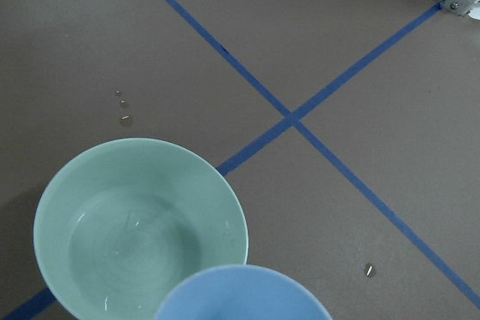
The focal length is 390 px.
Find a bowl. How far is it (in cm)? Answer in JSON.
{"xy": [137, 214], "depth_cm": 26.7}
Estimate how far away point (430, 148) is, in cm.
39.6
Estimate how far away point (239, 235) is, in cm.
24.0
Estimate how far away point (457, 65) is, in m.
0.484
